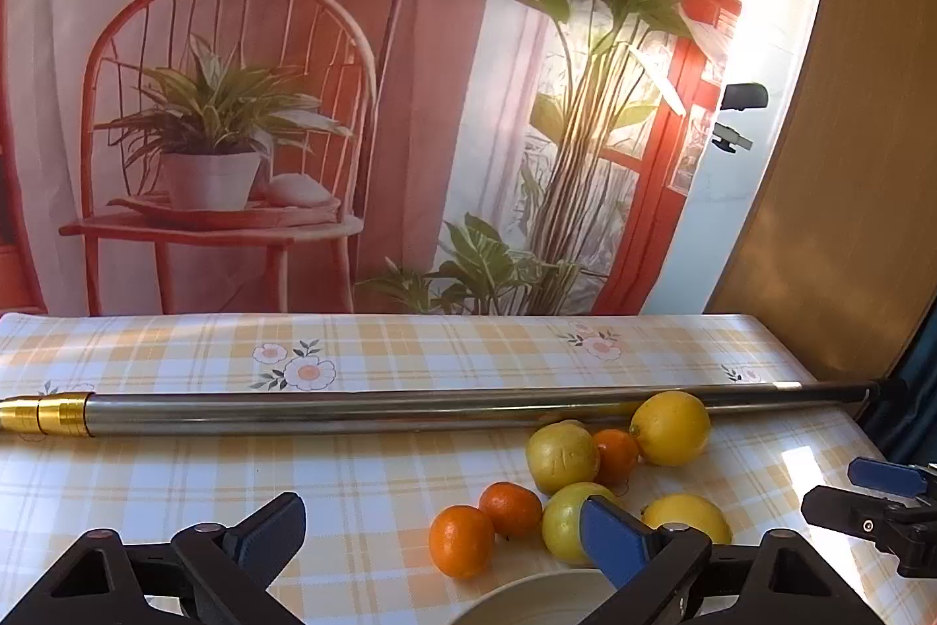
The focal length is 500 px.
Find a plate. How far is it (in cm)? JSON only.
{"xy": [543, 606], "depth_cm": 22.9}
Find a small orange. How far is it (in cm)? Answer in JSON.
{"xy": [459, 534], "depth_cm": 24.0}
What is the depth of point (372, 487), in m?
0.291
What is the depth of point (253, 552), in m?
0.101
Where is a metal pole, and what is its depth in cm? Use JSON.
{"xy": [78, 415], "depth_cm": 25.4}
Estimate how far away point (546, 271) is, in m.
0.748
